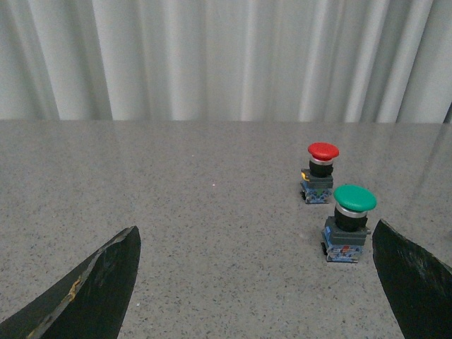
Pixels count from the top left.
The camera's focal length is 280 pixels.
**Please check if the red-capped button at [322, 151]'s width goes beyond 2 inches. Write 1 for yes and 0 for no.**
0

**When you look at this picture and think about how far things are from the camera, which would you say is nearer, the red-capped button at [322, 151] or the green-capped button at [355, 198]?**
green-capped button

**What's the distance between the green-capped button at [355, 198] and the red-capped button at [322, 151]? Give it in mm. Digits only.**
96

